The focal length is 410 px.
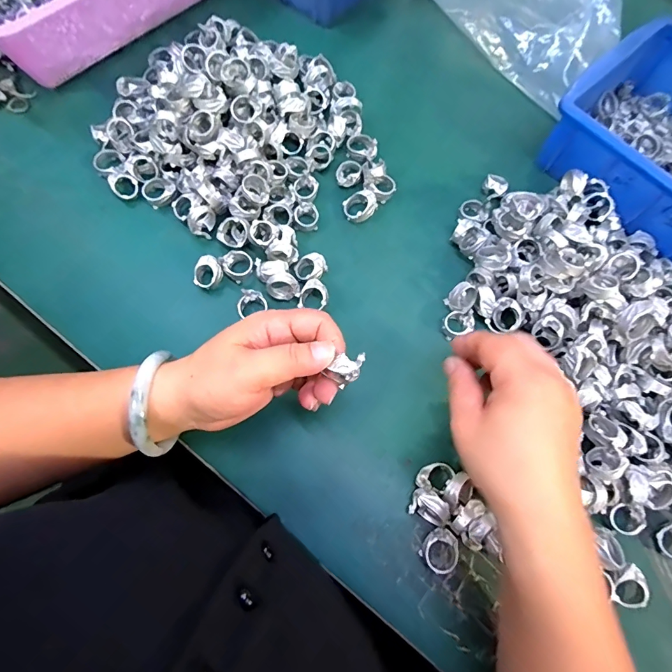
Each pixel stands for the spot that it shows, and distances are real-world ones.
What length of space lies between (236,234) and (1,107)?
0.933 ft

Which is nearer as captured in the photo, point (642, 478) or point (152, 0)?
point (642, 478)

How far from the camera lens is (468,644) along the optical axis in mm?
286

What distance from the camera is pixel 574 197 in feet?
1.191

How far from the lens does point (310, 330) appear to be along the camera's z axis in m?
0.258

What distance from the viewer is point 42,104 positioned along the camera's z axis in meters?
0.420

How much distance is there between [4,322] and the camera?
106.1cm

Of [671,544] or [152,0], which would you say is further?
[152,0]

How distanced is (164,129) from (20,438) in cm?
28.2

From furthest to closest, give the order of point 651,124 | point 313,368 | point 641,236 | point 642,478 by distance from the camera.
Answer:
point 651,124 → point 641,236 → point 642,478 → point 313,368

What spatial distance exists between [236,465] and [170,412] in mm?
98

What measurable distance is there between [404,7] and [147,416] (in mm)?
547

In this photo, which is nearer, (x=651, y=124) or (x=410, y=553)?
(x=410, y=553)

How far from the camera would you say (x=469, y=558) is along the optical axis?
30.3cm

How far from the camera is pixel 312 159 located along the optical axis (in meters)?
0.405

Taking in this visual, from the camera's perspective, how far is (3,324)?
3.475 feet

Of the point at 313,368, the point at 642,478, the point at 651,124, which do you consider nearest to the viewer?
the point at 313,368

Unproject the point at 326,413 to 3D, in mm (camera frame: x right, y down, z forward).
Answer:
(-8, 64, 341)

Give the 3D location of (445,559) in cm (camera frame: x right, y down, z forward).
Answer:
(8.0, 16.4, 30.1)

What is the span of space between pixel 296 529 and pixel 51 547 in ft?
0.531

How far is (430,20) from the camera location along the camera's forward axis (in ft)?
1.622

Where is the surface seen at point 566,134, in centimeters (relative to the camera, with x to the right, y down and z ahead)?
(21.3, -18.6, 37.9)

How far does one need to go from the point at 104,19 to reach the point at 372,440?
48.3cm
